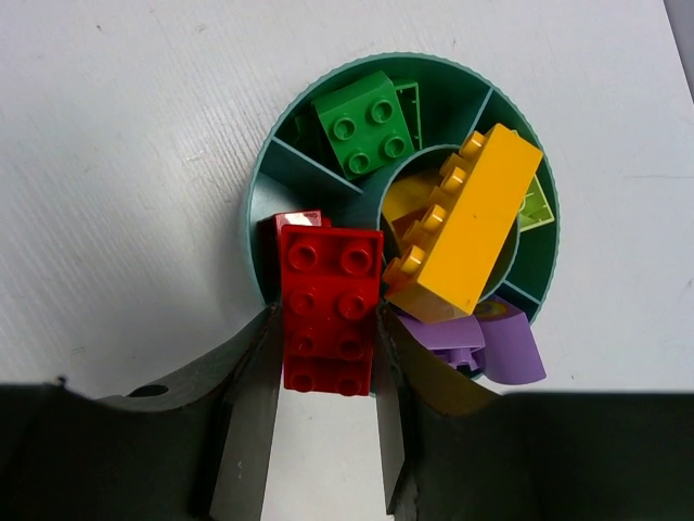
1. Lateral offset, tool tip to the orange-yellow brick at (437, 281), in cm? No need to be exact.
I'd say 3 cm to the right.
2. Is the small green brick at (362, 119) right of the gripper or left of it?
Right, as far as I can tell.
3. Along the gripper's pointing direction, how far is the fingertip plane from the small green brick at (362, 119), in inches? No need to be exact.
About 3 in.
